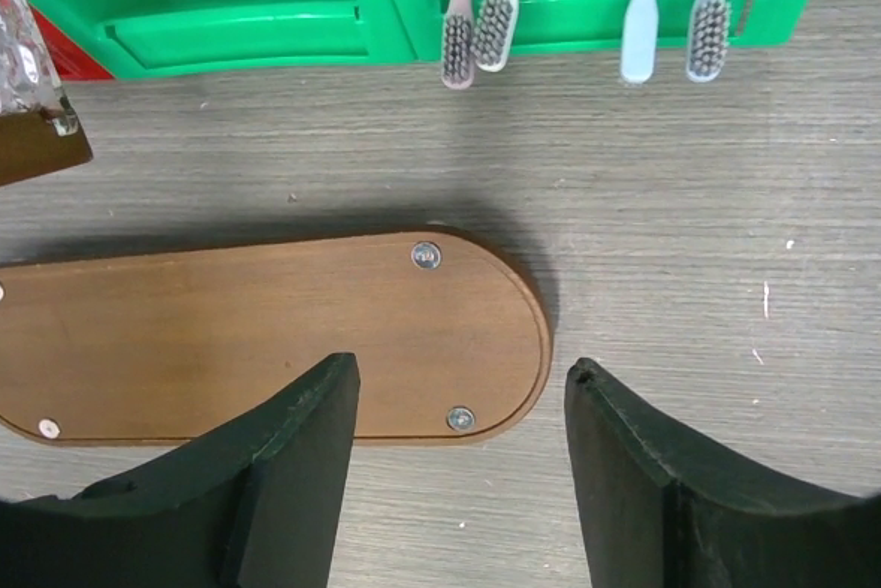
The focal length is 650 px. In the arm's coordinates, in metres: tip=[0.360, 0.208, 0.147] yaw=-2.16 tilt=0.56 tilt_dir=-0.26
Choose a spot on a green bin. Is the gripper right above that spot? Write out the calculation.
Green bin: at (247, 12)
Going straight down, the gripper lands at: (525, 226)
Gap right in the picture ~ -0.090 m
Gap up in the picture ~ 0.083 m
Picture right, in the arm's axes = (cos(yaw), sin(yaw)) = (cos(-2.16), sin(-2.16)) = (-0.556, -0.831)
Picture up, in the arm's axes = (-sin(yaw), cos(yaw)) = (0.831, -0.556)
Move = gap right * picture right + gap up * picture up = -0.090 * (-0.556, -0.831) + 0.083 * (0.831, -0.556) = (0.119, 0.029) m
Goal = tip + move = (0.360, 0.208) + (0.119, 0.029) = (0.479, 0.237) m
Length of the move = sqrt(0.119**2 + 0.029**2) = 0.122 m
Lined up (within 0.02 m)? 0.122 >= 0.02, so no
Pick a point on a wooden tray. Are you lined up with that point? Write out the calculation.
Wooden tray: at (232, 334)
Going straight down, the gripper lands at: (525, 226)
Gap right in the picture ~ -0.127 m
Gap up in the picture ~ -0.049 m
Picture right, in the arm's axes = (cos(yaw), sin(yaw)) = (cos(-2.16), sin(-2.16)) = (-0.556, -0.831)
Picture up, in the arm's axes = (-sin(yaw), cos(yaw)) = (0.831, -0.556)
Move = gap right * picture right + gap up * picture up = -0.127 * (-0.556, -0.831) + (-0.049) * (0.831, -0.556) = (0.030, 0.133) m
Goal = tip + move = (0.360, 0.208) + (0.030, 0.133) = (0.390, 0.341) m
Length of the move = sqrt(0.030**2 + 0.133**2) = 0.136 m
Lined up (within 0.02 m)? 0.136 >= 0.02, so no
